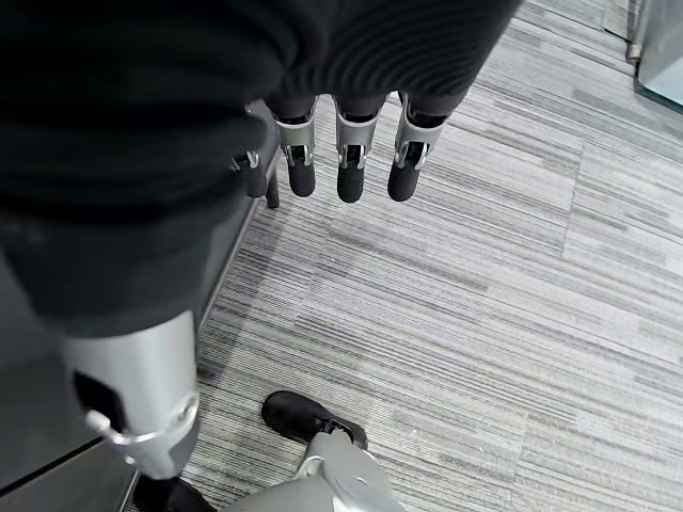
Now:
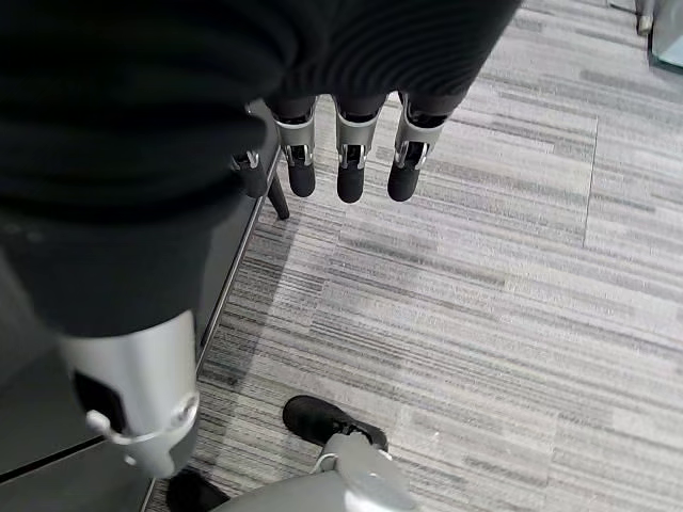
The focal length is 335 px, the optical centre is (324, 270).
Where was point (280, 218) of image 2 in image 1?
[269, 206]
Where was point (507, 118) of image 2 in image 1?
[501, 128]
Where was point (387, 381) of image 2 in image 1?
[369, 378]
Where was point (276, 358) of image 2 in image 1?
[258, 352]
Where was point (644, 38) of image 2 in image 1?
[631, 66]
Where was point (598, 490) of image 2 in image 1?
[559, 488]
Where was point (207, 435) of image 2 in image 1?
hidden
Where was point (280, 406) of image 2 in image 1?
[259, 402]
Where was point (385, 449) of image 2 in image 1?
[366, 447]
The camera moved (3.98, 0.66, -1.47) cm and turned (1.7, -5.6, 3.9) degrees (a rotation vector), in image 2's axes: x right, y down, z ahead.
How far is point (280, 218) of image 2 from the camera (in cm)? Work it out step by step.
Same point in image 1: (269, 206)
Lens distortion: small
Without the rotation = (269, 206) rotated by (-1.7, 5.6, -3.9) degrees = (299, 220)
Disparity in x = 299 − 280 = 19 px
Pixels from centre = 299 − 324 = -25 px
Depth = (focal length × move right − pixels from centre × move ahead) / disparity = (335 × 3.98 − (-25) × (-1.47)) / 19 = (1333.3 − 36.75) / 19 = 1296.55 / 19 = 68.2 cm
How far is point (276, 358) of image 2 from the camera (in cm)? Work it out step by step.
Same point in image 1: (258, 352)
Lens distortion: small
Without the rotation = (258, 352) rotated by (-1.7, 5.6, -3.9) degrees = (297, 365)
Disparity in x = 297 − 276 = 21 px
Pixels from centre = 297 − 324 = -27 px
Depth = (focal length × move right − pixels from centre × move ahead) / disparity = (335 × 3.98 − (-27) × (-1.47)) / 21 = (1333.3 − 39.69) / 21 = 1293.61 / 21 = 61.6 cm
